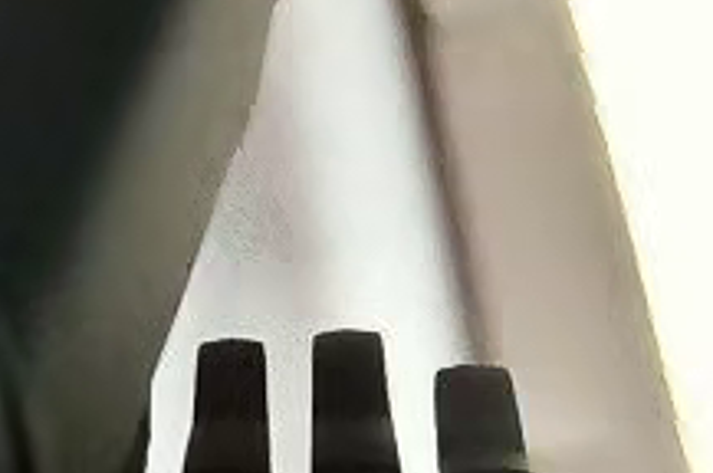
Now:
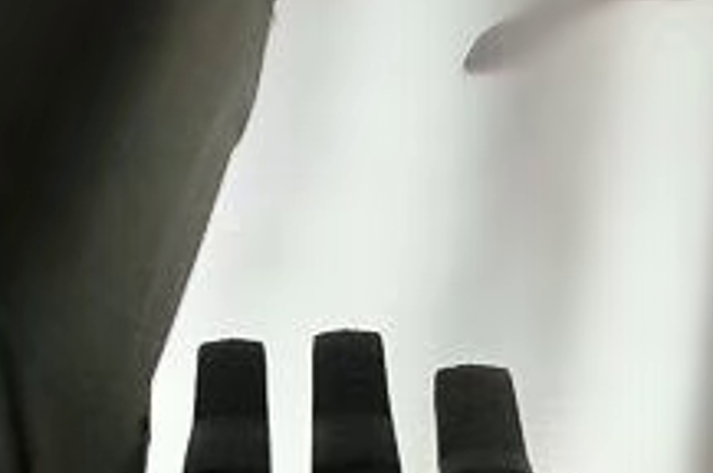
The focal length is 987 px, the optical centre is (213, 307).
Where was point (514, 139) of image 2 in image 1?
[239, 213]
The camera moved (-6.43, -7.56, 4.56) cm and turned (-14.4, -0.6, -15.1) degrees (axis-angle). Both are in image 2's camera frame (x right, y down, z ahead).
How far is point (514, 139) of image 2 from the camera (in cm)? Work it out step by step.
Same point in image 1: (239, 213)
Lens distortion: small
Corrected for the turn = (239, 213) rotated by (14.4, 0.6, 15.1) degrees = (310, -34)
Parallax in x = 310 - 514 = -204 px
Pixels from centre = 310 - 213 = 97 px
Depth = (focal length × move right - pixels from centre × move ahead) / parallax = (987 × (-6.43) - 97 × 4.56) / (-204) = (-6346.41 - 442.32) / (-204) = -6788.73 / (-204) = 33.3 cm
